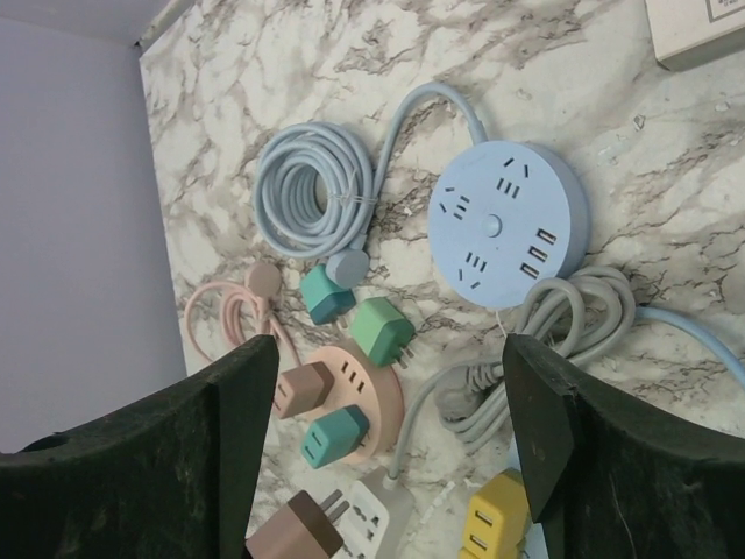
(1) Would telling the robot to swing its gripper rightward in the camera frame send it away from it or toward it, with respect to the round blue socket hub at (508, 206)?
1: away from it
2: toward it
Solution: 2: toward it
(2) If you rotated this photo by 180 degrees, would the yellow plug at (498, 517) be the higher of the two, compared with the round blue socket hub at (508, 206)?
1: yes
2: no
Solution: 1: yes
